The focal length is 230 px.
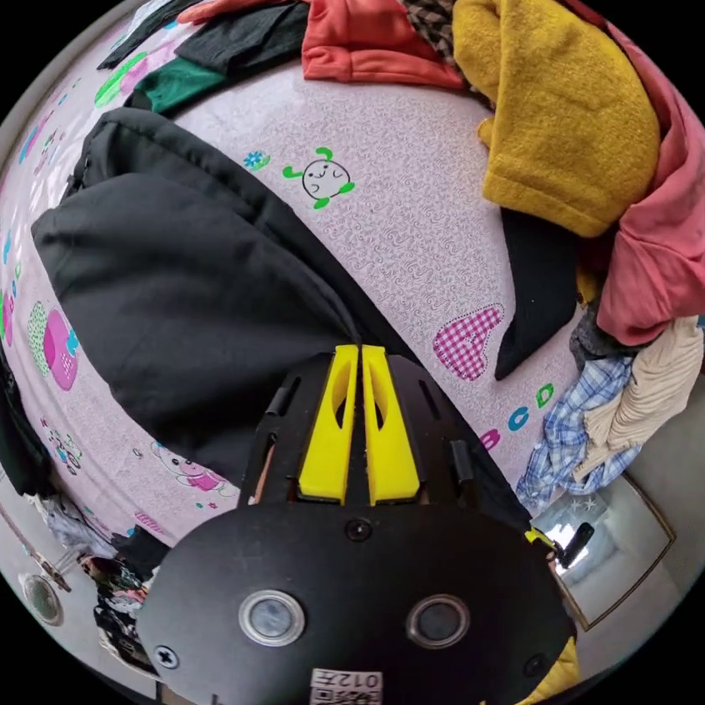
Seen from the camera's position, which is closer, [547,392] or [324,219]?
[324,219]

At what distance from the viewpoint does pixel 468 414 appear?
0.951 ft

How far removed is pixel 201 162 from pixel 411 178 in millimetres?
236

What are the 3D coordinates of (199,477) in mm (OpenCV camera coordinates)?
(-228, 186, 277)

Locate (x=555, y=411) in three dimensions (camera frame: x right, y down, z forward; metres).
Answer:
(0.337, 0.098, 0.294)

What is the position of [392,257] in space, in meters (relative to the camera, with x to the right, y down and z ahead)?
(0.042, -0.098, 0.230)

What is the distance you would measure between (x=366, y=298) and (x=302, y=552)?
22.2 cm

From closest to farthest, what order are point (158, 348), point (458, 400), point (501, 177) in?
point (501, 177) → point (158, 348) → point (458, 400)

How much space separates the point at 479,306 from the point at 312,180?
234 millimetres

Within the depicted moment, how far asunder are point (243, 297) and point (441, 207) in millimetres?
235

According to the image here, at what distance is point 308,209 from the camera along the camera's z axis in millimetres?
209

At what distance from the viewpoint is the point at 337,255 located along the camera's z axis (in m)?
0.224

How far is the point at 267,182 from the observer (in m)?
0.196

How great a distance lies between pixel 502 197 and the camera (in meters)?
0.182

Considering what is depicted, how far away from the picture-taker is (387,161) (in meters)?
0.201

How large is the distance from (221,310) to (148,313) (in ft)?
0.333

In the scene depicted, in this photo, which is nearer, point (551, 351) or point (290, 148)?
point (290, 148)

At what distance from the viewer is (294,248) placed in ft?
0.713

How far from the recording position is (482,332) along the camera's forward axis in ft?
0.859

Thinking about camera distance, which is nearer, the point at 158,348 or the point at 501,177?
the point at 501,177

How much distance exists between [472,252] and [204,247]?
29.7 centimetres

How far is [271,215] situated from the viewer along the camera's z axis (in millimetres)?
203

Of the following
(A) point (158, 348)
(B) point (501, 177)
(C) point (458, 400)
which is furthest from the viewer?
(C) point (458, 400)
